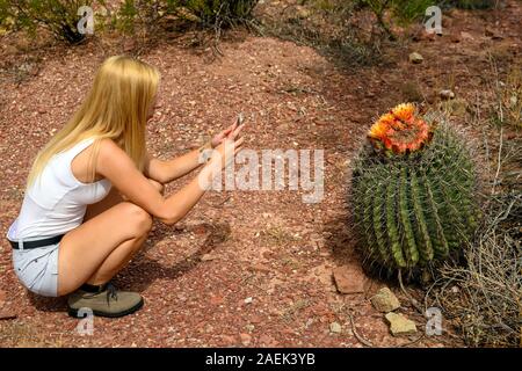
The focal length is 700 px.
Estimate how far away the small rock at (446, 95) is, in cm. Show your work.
Endpoints: (438, 94), (455, 94)
Physical size ~ 10.0 cm
Size in the image = 455 - 438 = 17 px
Depth = focal length * physical size / size in the image = 700 * 10.0 / 17 = 411.8 cm
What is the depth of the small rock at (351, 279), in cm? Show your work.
Endpoints: (333, 279), (366, 279)
Physical size ~ 13.8 cm
Size in the image = 366 - 333 = 33 px
Depth = focal length * physical size / size in the image = 700 * 13.8 / 33 = 292.7 cm
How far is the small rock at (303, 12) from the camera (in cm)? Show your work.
Endpoints: (296, 12), (310, 12)
Physical size ~ 10.8 cm
Size in the image = 310 - 296 = 14 px
Depth = focal length * physical size / size in the image = 700 * 10.8 / 14 = 540.0 cm
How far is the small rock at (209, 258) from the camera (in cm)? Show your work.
Endpoints: (200, 258), (217, 256)
Physical size ~ 7.5 cm
Size in the image = sqrt((217 - 200)**2 + (258 - 256)**2) = 17 px
Depth = focal length * physical size / size in the image = 700 * 7.5 / 17 = 308.8 cm
